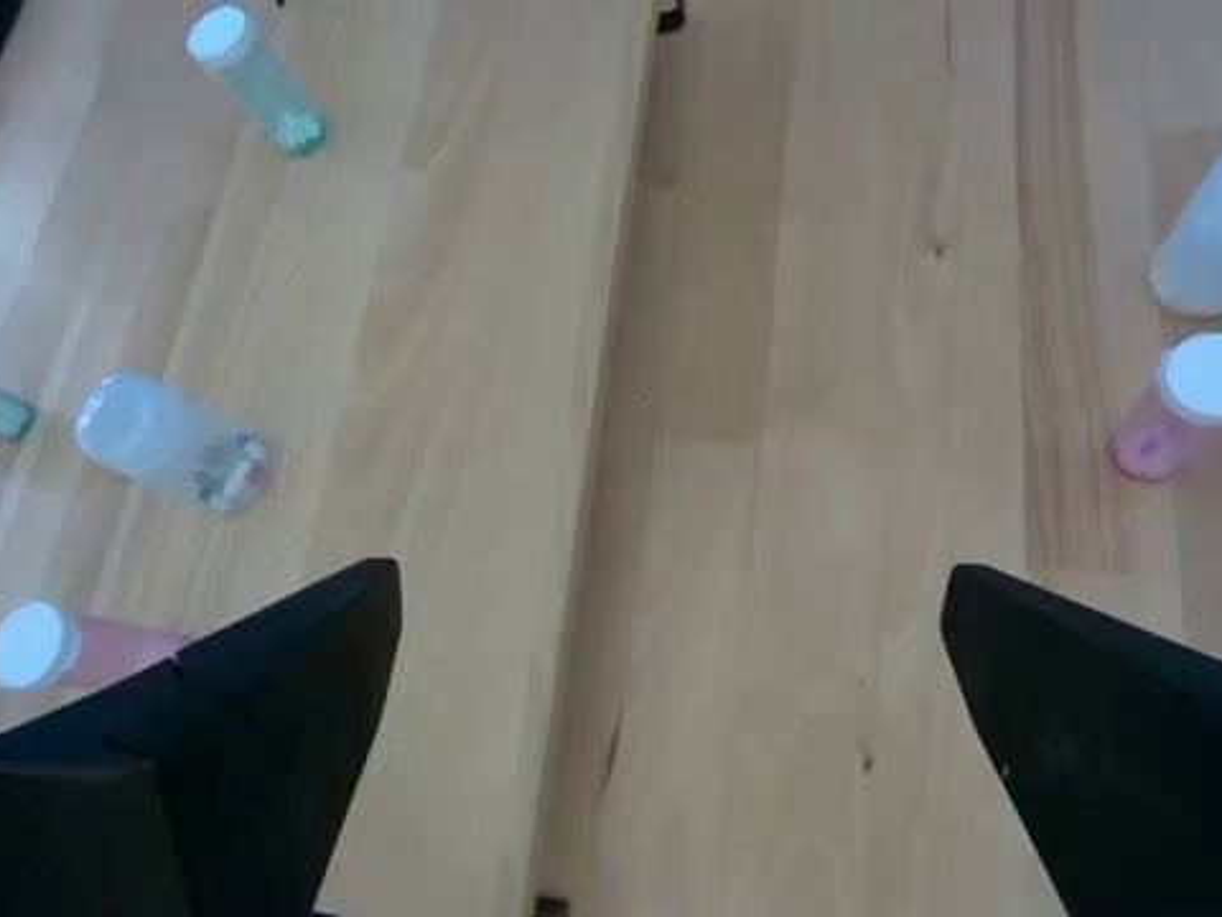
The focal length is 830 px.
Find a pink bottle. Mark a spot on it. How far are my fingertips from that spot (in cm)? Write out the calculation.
Where the fingertips would meet: pixel (674, 612), depth ≈ 11.0 cm
Pink bottle: pixel (1210, 390), depth ≈ 23.2 cm
Forward = object depth - fingertip depth = 23.2 - 11.0 = 12.2 cm
Right of the fingertips ≈ 16.4 cm
Down from the fingertips ≈ -4.1 cm
Total distance = √(forward² + right² + down²) = √(12.2² + 16.4² + (-4.1)²) = 20.8 cm
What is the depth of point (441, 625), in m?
0.285
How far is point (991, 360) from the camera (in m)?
0.312
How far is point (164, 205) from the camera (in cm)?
45.9
